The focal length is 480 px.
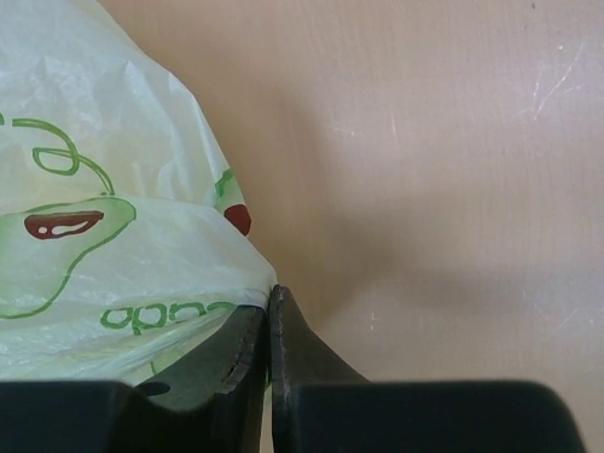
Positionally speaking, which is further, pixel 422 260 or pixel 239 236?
pixel 422 260

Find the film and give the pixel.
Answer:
(240, 273)

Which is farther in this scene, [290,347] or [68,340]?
[68,340]

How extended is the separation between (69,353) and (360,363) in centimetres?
12.6

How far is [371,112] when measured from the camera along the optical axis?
205 mm

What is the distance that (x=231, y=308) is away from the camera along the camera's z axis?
139 millimetres

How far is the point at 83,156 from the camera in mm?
167

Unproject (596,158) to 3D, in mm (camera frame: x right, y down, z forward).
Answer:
(109, -25, 180)

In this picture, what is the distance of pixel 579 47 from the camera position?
17.9cm

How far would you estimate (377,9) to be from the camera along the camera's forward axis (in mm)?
200

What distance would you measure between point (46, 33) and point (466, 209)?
0.18 metres

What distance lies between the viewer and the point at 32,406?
32 mm

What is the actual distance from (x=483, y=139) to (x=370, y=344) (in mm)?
100

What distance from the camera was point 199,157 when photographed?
16.6 centimetres

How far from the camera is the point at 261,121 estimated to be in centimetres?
22.2

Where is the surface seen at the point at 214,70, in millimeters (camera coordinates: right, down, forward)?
(-42, -74, 226)

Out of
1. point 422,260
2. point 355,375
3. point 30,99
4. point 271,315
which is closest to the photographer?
point 355,375

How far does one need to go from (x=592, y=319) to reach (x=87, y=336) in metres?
0.18
